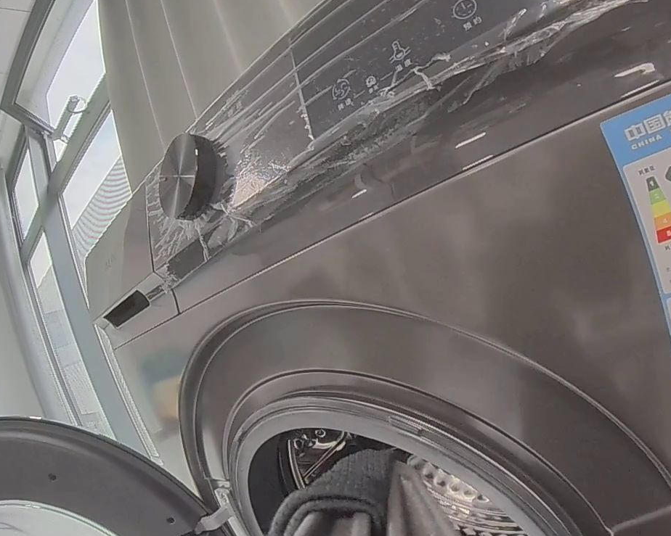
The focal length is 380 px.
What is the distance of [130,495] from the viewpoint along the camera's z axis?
32.6cm

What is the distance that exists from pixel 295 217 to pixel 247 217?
3.5cm

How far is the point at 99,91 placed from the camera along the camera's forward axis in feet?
5.874

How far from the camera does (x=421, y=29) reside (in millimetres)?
146

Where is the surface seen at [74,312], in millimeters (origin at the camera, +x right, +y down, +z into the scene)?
(-1906, 328, 2457)

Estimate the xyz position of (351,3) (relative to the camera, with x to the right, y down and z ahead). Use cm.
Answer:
(0.6, -13.6, 16.9)

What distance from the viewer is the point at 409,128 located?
16.1cm

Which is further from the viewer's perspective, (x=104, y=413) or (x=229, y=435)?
(x=104, y=413)

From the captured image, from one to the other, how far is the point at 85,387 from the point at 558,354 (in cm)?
337.6

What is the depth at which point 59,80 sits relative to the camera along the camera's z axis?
212.0 cm

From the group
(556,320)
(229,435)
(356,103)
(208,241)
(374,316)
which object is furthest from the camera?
(229,435)

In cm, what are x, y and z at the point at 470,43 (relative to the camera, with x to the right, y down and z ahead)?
(5.3, -9.1, 13.2)

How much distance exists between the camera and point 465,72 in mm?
135

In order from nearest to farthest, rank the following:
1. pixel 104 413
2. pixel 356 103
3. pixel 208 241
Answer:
1. pixel 356 103
2. pixel 208 241
3. pixel 104 413

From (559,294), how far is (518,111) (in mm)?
79

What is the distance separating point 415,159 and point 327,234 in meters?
0.064

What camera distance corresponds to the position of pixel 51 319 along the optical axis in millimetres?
2928

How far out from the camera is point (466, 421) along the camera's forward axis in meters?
0.189

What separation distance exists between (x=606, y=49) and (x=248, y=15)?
98.0 cm

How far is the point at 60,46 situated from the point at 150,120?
1.807 meters

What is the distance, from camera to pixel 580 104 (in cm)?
12.1

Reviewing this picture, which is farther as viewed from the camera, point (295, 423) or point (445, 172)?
point (295, 423)

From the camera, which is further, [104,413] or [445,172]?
[104,413]
